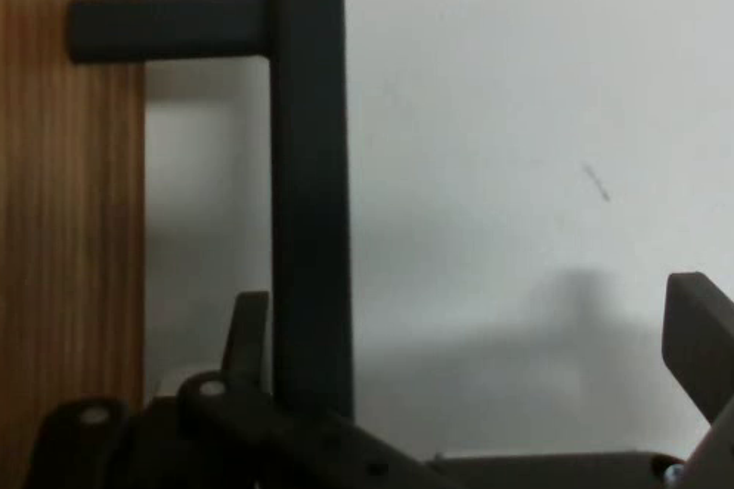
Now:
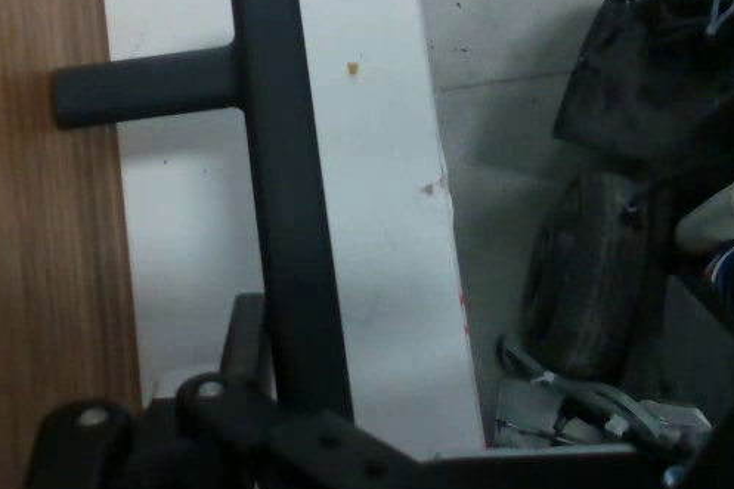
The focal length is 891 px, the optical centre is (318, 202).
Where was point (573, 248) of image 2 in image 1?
out of view
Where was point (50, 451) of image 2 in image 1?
on the gripper
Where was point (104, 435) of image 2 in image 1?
on the gripper
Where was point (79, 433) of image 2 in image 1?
on the gripper
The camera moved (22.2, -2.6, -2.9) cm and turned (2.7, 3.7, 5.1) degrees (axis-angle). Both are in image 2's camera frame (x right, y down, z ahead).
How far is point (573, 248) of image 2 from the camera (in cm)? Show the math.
Same point in image 1: out of view, so can't triangulate
Estimated depth ≈ 93.6 cm
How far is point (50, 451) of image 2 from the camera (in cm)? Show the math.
Same point in image 1: it moves with the camera, so can't triangulate
Estimated depth ≈ 11.8 cm
